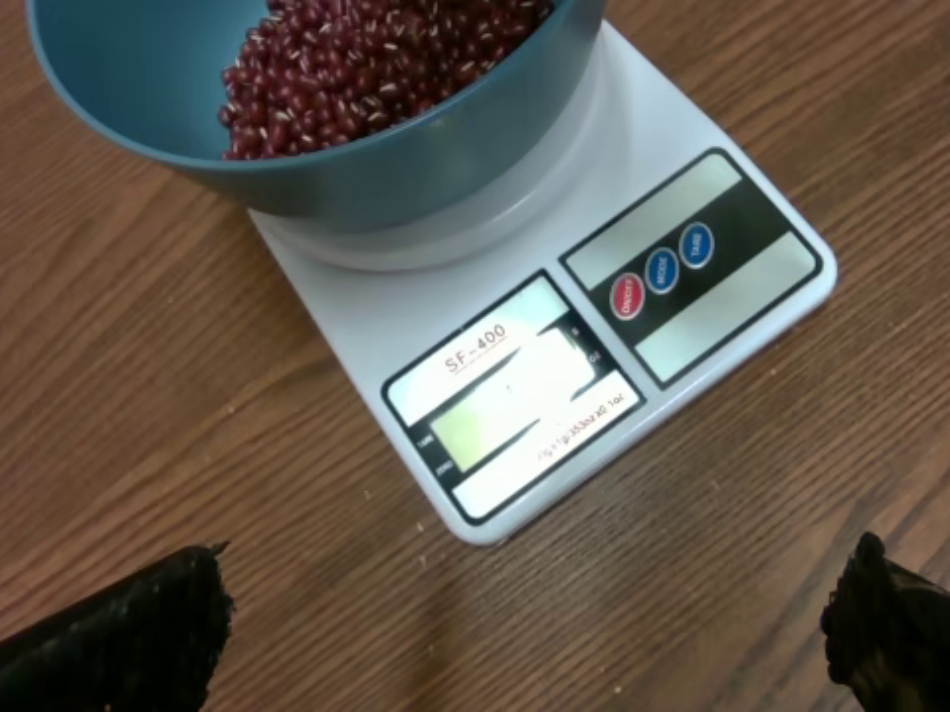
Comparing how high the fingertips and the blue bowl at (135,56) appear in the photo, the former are lower.
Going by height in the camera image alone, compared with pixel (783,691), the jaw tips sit higher.
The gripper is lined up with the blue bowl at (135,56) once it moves 0.126 meters to the left and 0.069 meters up.
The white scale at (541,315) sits 0.124 meters from the gripper's fingertips.
